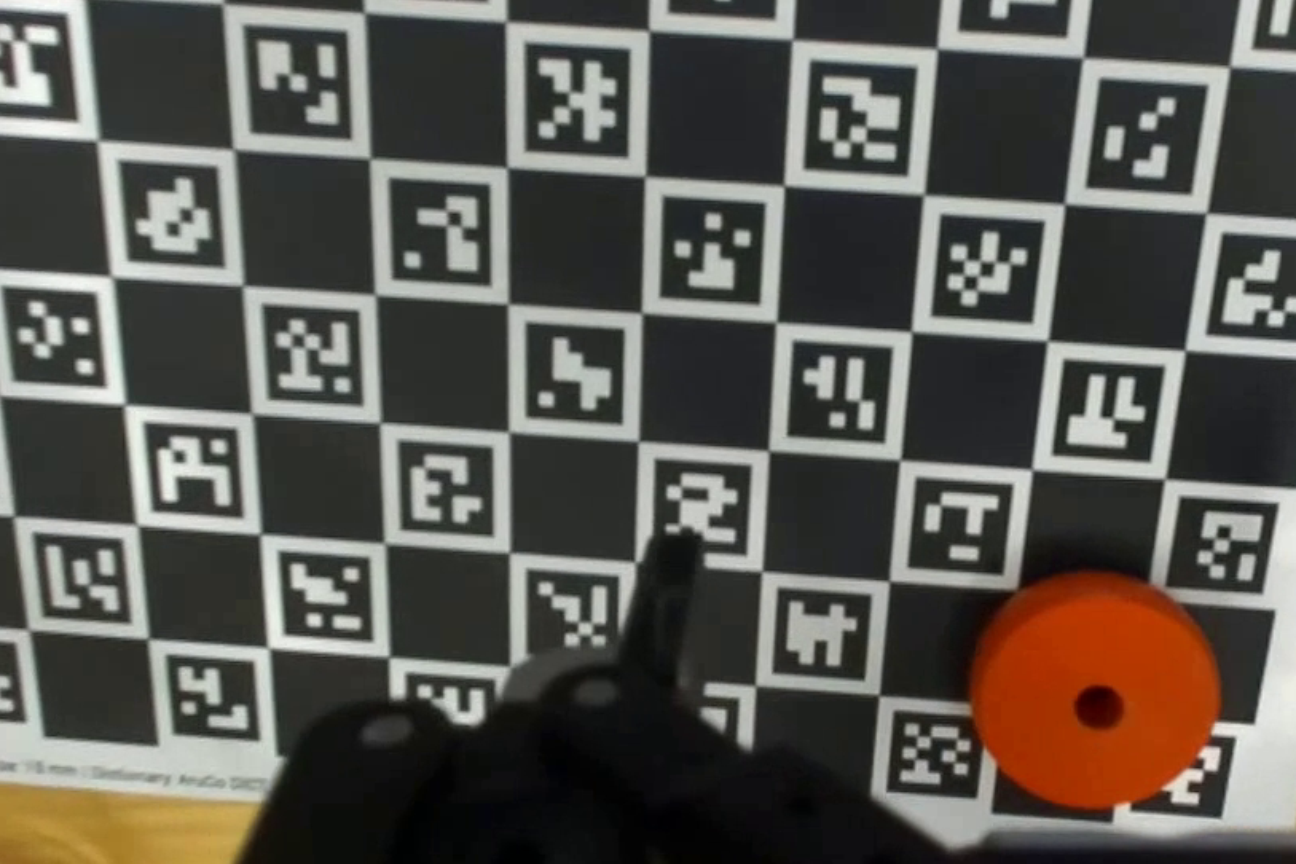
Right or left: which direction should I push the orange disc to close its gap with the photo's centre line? Left
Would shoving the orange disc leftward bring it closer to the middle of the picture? Yes
